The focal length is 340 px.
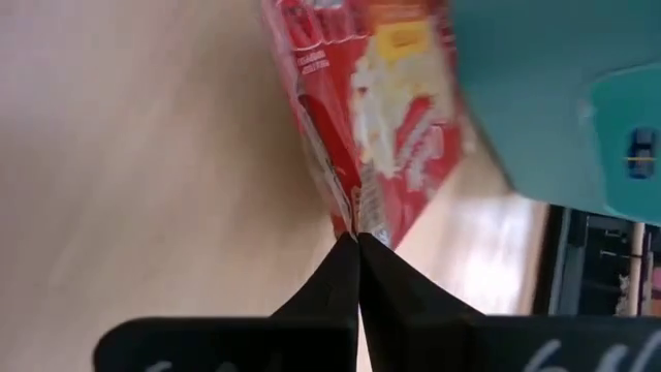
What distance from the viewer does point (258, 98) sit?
0.420 ft

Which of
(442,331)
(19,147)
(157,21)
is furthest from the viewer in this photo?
(157,21)

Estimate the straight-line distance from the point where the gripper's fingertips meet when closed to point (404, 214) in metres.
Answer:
0.04

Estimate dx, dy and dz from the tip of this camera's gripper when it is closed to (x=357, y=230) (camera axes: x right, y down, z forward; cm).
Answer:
(-0.1, -0.5, 0.0)

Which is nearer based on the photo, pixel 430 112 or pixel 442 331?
pixel 442 331

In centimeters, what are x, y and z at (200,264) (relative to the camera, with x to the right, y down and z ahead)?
(-4.4, 2.6, 11.5)

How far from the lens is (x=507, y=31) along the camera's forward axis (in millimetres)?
184

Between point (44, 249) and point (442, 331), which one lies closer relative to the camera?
point (442, 331)

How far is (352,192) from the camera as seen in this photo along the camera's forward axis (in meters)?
0.11

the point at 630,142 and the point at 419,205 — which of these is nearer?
the point at 419,205

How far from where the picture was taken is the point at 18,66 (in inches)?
3.17

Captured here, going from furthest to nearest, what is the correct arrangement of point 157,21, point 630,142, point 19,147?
point 630,142, point 157,21, point 19,147

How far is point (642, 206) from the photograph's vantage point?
298 mm

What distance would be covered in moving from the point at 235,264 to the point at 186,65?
0.07 m

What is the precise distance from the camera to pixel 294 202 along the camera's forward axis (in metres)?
0.14

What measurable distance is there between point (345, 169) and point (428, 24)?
0.350ft

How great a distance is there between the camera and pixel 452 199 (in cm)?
24.7

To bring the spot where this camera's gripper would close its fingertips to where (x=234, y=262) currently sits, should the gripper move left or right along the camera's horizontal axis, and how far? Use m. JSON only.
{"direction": "left", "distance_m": 0.045}

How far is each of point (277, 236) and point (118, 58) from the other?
8.1 centimetres

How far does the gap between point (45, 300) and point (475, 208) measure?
0.28m

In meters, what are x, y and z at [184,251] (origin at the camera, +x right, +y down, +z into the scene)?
(-0.048, 0.021, 0.111)

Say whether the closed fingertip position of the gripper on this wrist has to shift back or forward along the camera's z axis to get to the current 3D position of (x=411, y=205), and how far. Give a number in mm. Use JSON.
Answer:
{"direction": "forward", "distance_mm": 36}

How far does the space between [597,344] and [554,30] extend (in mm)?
185

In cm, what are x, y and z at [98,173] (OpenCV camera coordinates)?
(-6.4, -0.4, 9.3)

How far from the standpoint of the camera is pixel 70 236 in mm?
89

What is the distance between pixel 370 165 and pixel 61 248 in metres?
0.09

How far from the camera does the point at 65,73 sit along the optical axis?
87mm
